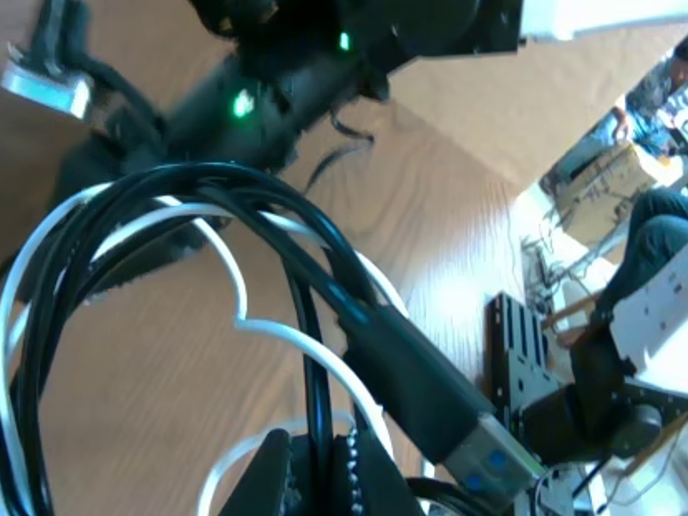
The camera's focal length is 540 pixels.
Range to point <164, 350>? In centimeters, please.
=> Looks like 38 centimeters.
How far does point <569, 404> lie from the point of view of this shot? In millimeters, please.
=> About 452 millimeters from the camera.
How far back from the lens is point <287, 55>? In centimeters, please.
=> Looks like 25 centimeters.
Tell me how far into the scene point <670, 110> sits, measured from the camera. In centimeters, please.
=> 279 centimeters or so.
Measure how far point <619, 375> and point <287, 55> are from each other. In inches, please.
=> My estimate is 13 inches.
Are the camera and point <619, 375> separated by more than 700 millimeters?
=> nope
